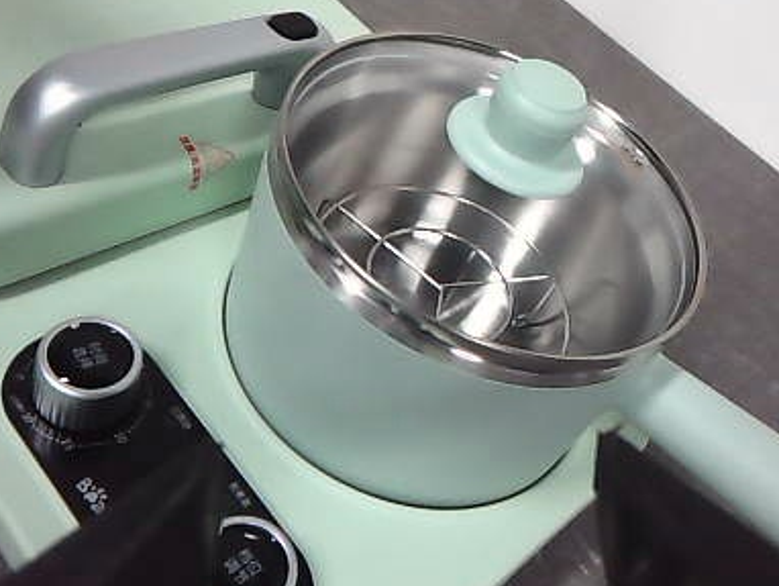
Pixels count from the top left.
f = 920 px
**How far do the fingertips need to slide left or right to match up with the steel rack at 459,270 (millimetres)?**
The off-center distance of the steel rack at 459,270 from the gripper centerline is 21 millimetres to the right.

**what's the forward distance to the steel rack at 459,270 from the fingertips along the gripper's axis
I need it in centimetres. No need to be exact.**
To be level with the steel rack at 459,270, the gripper must still advance 24 centimetres.

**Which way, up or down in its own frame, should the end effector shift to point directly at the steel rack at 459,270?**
In the gripper's frame, the vertical direction toward the steel rack at 459,270 is down.

